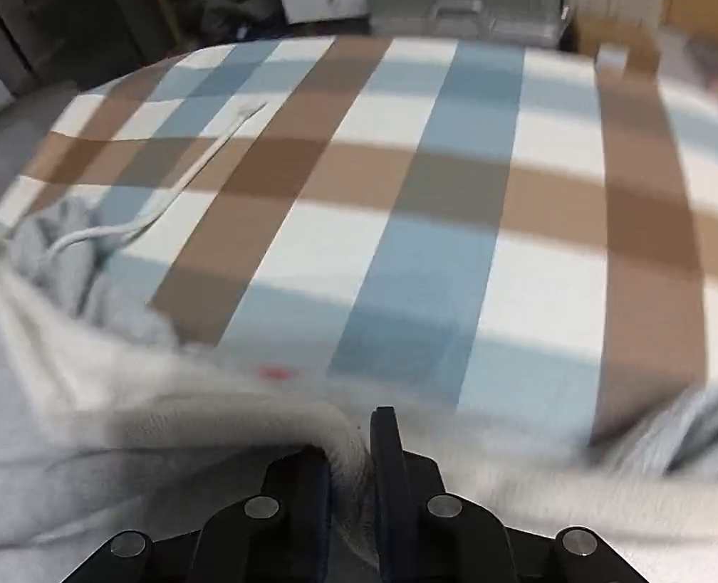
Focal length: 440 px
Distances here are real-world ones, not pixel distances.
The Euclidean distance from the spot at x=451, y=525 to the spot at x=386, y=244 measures 19.3 centimeters.
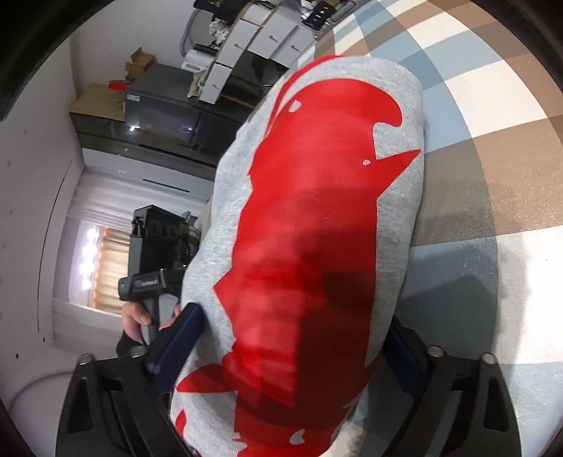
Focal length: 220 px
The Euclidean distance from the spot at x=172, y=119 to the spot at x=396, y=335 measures 206.8 centimeters.
